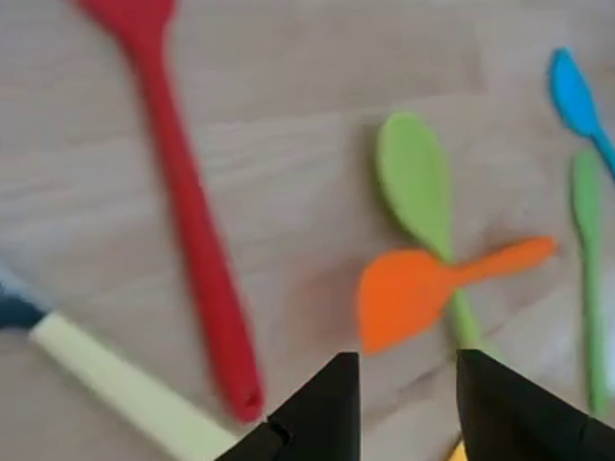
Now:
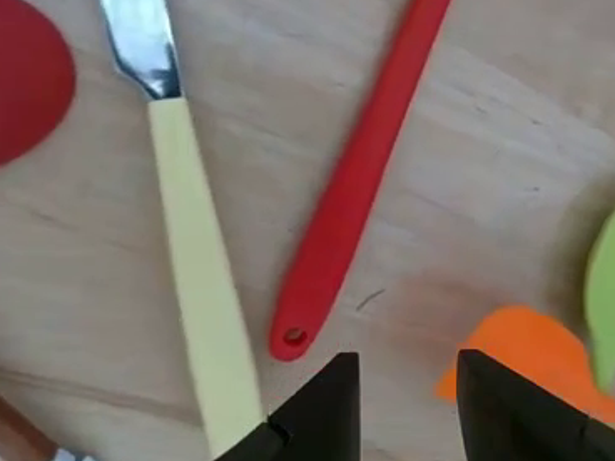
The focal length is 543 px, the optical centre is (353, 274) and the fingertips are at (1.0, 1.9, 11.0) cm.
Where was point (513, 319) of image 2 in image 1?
[371, 270]
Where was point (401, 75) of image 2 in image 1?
[185, 173]
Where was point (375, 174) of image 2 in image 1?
[214, 252]
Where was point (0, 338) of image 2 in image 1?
out of view
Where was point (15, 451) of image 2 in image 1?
out of view
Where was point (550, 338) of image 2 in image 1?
[405, 263]
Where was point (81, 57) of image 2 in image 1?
out of view
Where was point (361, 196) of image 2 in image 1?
[218, 274]
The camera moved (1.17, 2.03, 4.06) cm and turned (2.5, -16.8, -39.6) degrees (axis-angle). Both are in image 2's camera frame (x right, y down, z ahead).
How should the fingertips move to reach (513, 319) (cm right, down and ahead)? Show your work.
Same point in image 1: (371, 270)
Lens distortion: small
With the camera's turn undone = (371, 270) rotated by (-2.5, 16.8, 39.6) degrees = (514, 361)
Shift in y = 361 - 319 = 42 px
Pixels from centre = 361 - 274 = 87 px
Depth = (focal length * move down - pixels from centre * move ahead) / shift = (543 * 2.03 - 87 * 4.06) / 42 = (1102.29 - 353.22) / 42 = 749.07 / 42 = 17.8 cm
Right of the camera = (x - centre x) * depth / focal length = (513 - 353) * 17.8 / 543 = 5.2 cm
Down from the camera = (y - centre y) * depth / focal length = (319 - 274) * 17.8 / 543 = 1.5 cm
From the fingertips = (right, down, depth) - fingertips = (5.2, 1.5, 17.8) - (1.0, 1.9, 11.0) = (4.2, -0.4, 6.8) cm
If I closed now, would that point be between the fingertips? no
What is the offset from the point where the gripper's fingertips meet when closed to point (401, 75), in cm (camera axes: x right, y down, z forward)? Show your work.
Same point in image 1: (185, 173)
Lens distortion: small
With the camera's turn undone = (185, 173) rotated by (-2.5, 16.8, 39.6) degrees = (428, 169)
Shift in y = 169 - 75 = 94 px
Pixels from centre = 169 - 274 = -105 px
Depth = (focal length * move down - pixels from centre * move ahead) / shift = (543 * 2.03 - (-105) * 4.06) / 94 = (1102.29 - (-426.3)) / 94 = 1528.59 / 94 = 16.3 cm
Right of the camera = (x - centre x) * depth / focal length = (401 - 353) * 16.3 / 543 = 1.4 cm
Down from the camera = (y - centre y) * depth / focal length = (75 - 274) * 16.3 / 543 = -6.0 cm
From the fingertips = (right, down, depth) - fingertips = (1.4, -6.0, 16.3) - (1.0, 1.9, 11.0) = (0.4, -7.9, 5.3) cm
If I closed now, would that point be between the fingertips? no
